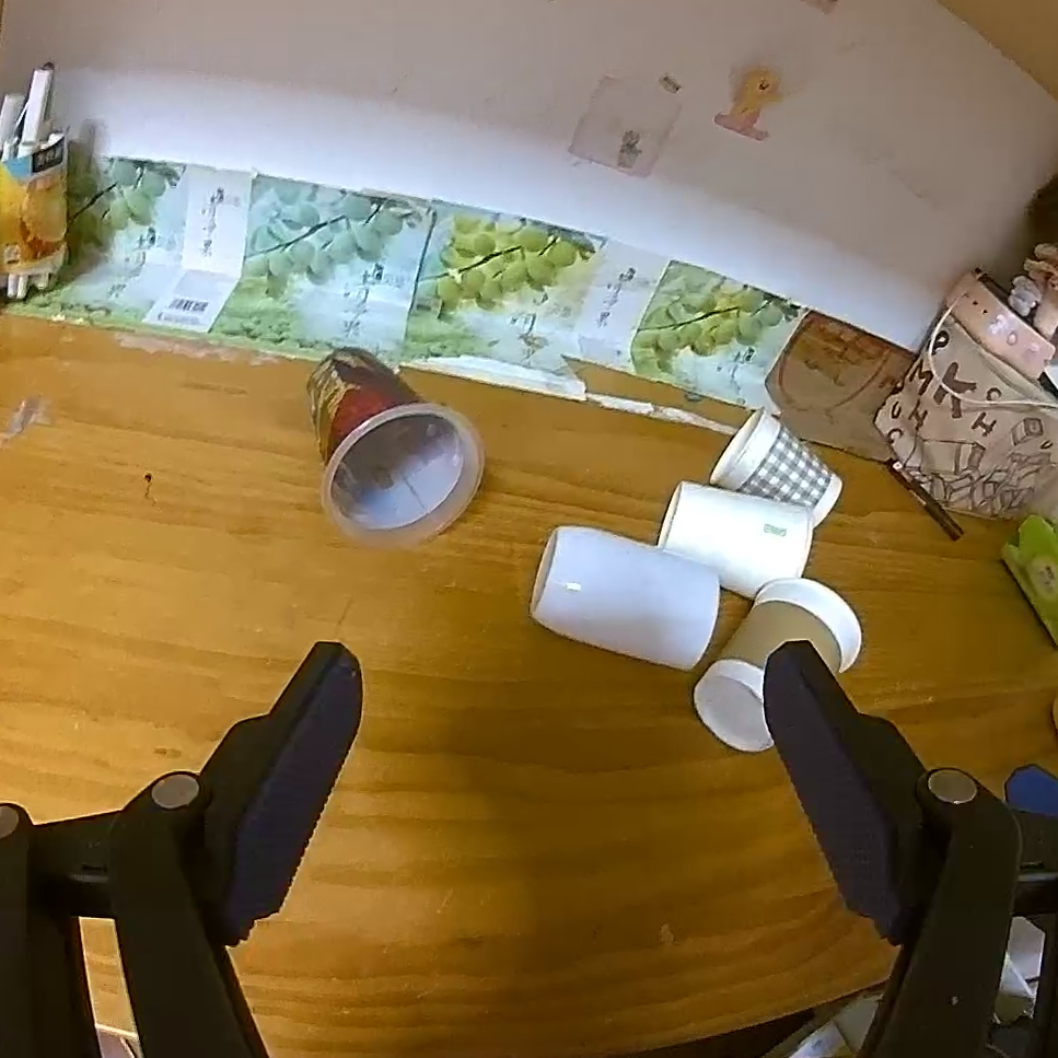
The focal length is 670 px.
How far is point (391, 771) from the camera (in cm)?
27.2
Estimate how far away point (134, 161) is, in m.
0.43
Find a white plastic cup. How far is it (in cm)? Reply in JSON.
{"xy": [612, 592], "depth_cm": 33.1}
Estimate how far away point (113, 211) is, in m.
0.46
